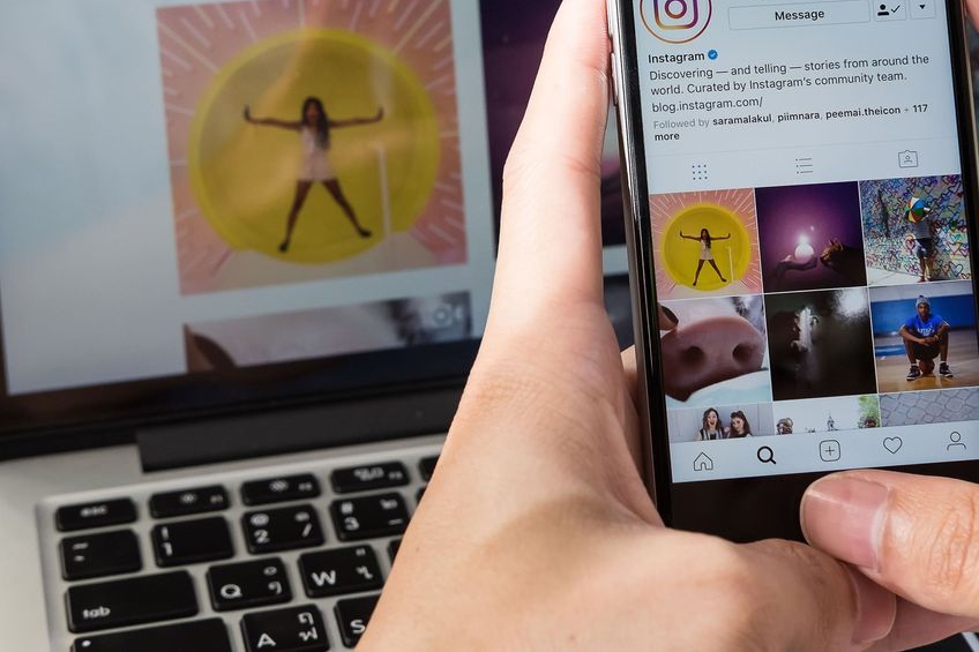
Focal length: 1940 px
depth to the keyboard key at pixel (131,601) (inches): 14.6
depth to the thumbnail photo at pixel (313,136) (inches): 16.9
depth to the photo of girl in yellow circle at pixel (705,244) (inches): 14.0
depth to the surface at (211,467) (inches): 16.5
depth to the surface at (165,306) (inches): 16.9
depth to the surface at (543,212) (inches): 13.8
